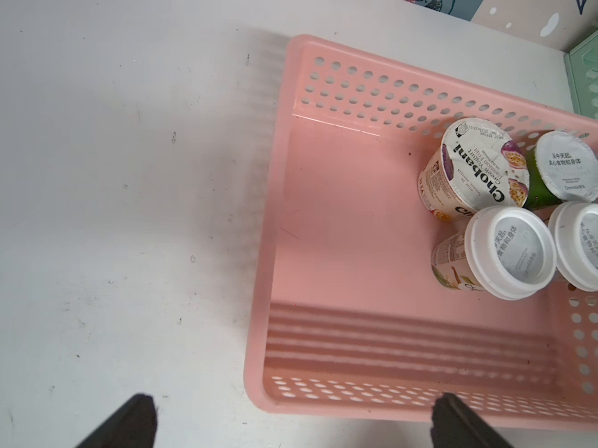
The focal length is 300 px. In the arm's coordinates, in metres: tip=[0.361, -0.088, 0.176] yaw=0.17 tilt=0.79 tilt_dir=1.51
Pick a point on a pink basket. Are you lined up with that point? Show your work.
Pink basket: pixel (334, 259)
Where the gripper would land if lowered vertically: (262, 373)
Error right in the picture ≈ 0.075 m
Error up in the picture ≈ 0.082 m
Picture right, in the arm's axes = (cos(yaw), sin(yaw)) = (cos(0.17), sin(0.17)) = (0.986, 0.169)
Picture up, in the arm's axes = (-sin(yaw), cos(yaw)) = (-0.169, 0.986)
Move = error right × picture right + error up × picture up = 0.075 × (0.986, 0.169) + 0.082 × (-0.169, 0.986) = (0.060, 0.094) m
New position = tip + move = (0.361, -0.088) + (0.060, 0.094) = (0.421, 0.006) m
Distance to move = √(0.060² + 0.094²) = 0.112 m
Lined up (within 0.02 m)? 0.112 ≥ 0.02, so no
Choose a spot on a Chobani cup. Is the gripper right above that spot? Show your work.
Chobani cup: pixel (476, 166)
Where the gripper would land if lowered vertically: (262, 373)
Error right in the picture ≈ 0.195 m
Error up in the picture ≈ 0.157 m
Picture right, in the arm's axes = (cos(yaw), sin(yaw)) = (cos(0.17), sin(0.17)) = (0.986, 0.169)
Picture up, in the arm's axes = (-sin(yaw), cos(yaw)) = (-0.169, 0.986)
Move = error right × picture right + error up × picture up = 0.195 × (0.986, 0.169) + 0.157 × (-0.169, 0.986) = (0.166, 0.188) m
New position = tip + move = (0.361, -0.088) + (0.166, 0.188) = (0.527, 0.100) m
Distance to move = √(0.166² + 0.188²) = 0.251 m
Lined up (within 0.02 m)? 0.251 ≥ 0.02, so no
